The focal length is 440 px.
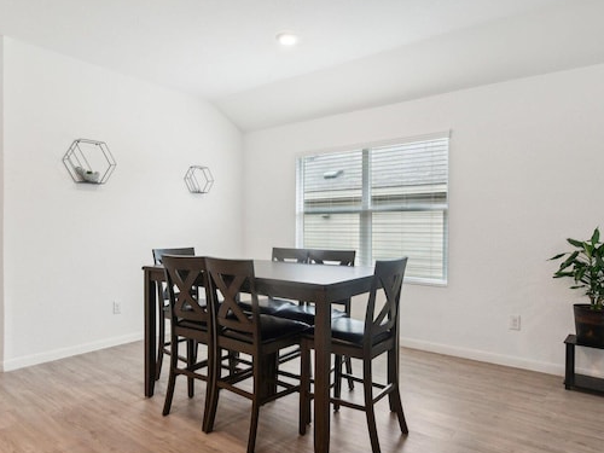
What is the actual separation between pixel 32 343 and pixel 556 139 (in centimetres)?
456

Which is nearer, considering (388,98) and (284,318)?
(284,318)

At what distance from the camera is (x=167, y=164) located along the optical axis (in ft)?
15.4

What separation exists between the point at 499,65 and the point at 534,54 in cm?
26

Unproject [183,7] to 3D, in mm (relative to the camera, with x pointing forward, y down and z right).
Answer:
(2945, -1485, -809)

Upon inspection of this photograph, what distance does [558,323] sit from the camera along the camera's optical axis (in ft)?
11.2

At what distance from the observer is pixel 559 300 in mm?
3425

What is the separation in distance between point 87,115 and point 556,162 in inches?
159

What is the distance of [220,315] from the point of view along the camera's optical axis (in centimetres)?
242

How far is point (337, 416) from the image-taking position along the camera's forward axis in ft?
8.79

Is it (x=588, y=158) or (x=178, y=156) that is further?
(x=178, y=156)

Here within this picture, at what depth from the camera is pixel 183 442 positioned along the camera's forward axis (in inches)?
91.6

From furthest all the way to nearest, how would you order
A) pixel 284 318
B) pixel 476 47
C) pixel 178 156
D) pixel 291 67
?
pixel 178 156 → pixel 291 67 → pixel 476 47 → pixel 284 318

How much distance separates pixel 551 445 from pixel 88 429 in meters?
2.54

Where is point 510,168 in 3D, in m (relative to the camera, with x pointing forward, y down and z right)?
(3.64, -0.48, 1.72)

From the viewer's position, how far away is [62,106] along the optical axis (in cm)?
380

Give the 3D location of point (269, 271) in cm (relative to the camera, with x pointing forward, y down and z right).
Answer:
(271, 28, -20)

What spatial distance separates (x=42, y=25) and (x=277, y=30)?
5.76 feet

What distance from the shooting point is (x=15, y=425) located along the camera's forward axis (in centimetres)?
250

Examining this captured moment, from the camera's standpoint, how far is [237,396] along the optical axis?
2969 millimetres

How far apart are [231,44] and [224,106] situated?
1.68 m

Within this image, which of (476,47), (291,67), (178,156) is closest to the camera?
(476,47)

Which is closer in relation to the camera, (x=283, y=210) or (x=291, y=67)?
(x=291, y=67)
